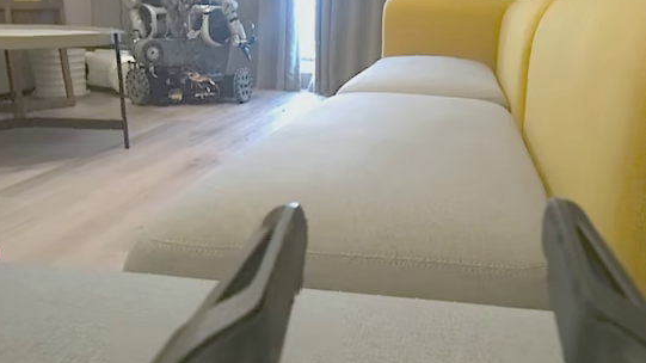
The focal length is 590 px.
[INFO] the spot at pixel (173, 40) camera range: 358 cm
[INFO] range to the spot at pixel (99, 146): 256 cm
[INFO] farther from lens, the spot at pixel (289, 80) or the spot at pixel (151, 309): the spot at pixel (289, 80)
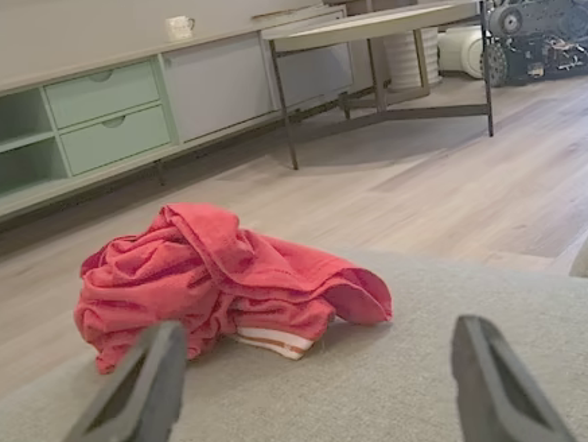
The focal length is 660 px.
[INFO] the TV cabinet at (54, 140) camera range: 214 cm
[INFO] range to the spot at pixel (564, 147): 208 cm
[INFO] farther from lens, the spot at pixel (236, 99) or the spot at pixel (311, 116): the spot at pixel (311, 116)
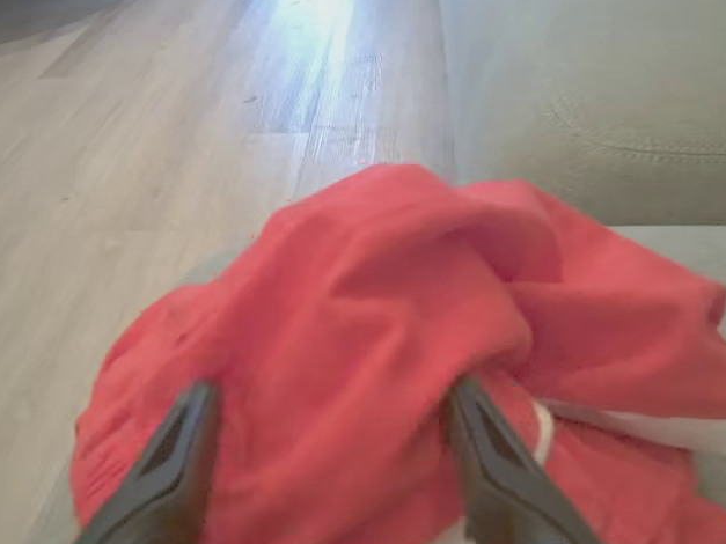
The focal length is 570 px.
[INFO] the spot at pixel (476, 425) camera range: 9 cm
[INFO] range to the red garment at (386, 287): 10 cm
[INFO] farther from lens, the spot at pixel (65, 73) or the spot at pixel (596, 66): the spot at pixel (65, 73)
